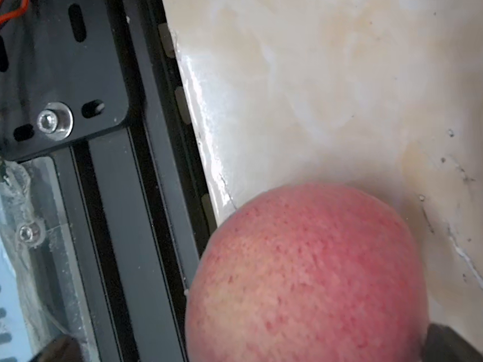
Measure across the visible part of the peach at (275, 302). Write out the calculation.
True size ≈ 6.1 cm
Edge pixels: (197, 273), (420, 358)
Apparent size = sqrt((420 - 197)^2 + (358 - 273)^2) = 239 px
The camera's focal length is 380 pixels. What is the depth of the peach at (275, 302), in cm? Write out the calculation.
Depth = focal length * true size / apparent size = 380 * 6.1 / 239 = 9.7 cm
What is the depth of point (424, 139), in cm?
14.6
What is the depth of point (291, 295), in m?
0.09
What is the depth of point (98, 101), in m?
0.16
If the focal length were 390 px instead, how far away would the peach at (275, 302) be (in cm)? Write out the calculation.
Depth = focal length * true size / apparent size = 390 * 6.1 / 239 = 10.0 cm
